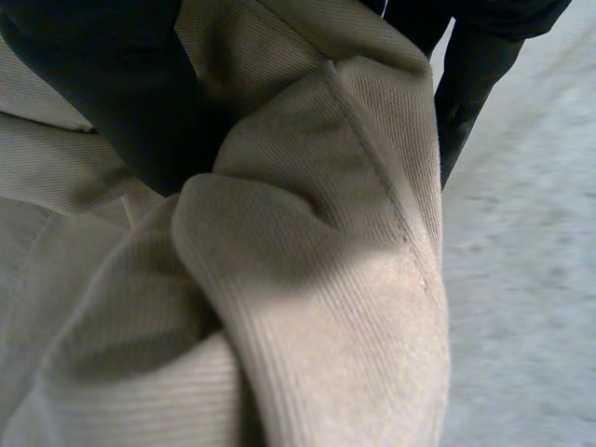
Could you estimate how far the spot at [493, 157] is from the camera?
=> 55.9 cm.
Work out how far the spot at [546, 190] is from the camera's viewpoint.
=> 52.4 cm.
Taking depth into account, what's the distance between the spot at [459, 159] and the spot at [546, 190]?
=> 12.6 cm.
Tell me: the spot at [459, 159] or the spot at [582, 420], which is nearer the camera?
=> The spot at [582, 420].
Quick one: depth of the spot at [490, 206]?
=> 54.2 cm.
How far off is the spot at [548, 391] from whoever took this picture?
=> 46.4 cm.
